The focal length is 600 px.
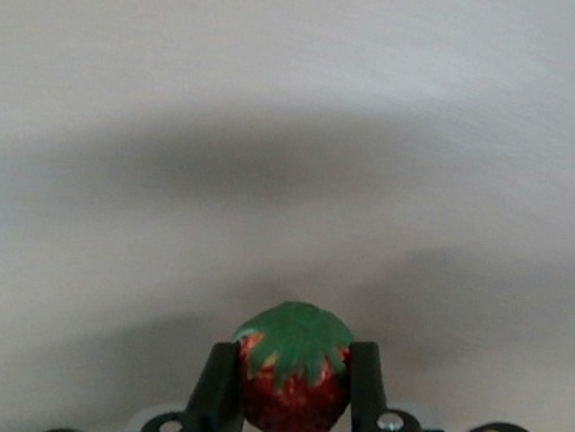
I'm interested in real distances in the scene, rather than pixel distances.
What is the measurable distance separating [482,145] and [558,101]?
26 mm

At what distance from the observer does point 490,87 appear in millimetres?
171

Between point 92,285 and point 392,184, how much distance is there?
0.322 ft

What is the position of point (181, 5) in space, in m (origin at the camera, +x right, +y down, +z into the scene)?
(-0.032, -0.063, 0.178)

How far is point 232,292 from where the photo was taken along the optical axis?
19.1cm

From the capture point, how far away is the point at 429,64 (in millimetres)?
172

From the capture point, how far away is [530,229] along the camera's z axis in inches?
7.00

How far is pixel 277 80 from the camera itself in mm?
179

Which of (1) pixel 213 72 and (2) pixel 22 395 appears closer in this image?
(1) pixel 213 72

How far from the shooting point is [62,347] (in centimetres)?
19.9

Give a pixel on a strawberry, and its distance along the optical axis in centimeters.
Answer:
(292, 373), 14.2 centimeters

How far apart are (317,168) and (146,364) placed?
8.2 cm

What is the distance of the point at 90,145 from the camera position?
18.8 cm

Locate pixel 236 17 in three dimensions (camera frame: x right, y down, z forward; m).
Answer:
(-0.015, -0.059, 0.177)

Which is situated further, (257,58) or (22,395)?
(22,395)

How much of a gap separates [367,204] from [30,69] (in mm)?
111

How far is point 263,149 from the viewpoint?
0.598 feet
